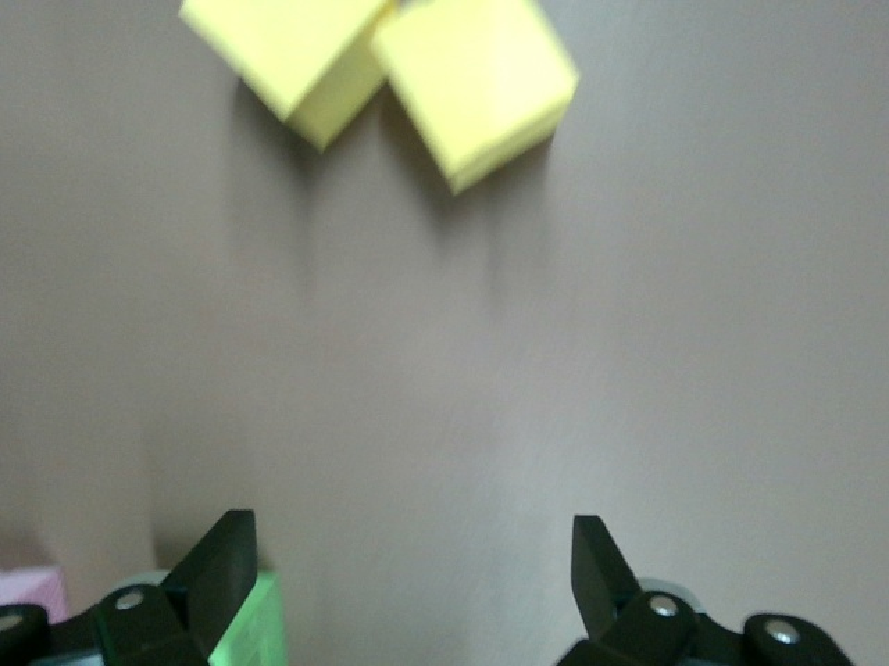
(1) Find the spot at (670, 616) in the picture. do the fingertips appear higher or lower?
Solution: higher
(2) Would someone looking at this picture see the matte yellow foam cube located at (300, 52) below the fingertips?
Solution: no
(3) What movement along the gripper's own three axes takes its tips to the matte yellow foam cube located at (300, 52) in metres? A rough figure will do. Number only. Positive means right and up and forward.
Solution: (-0.05, 0.17, 0.06)
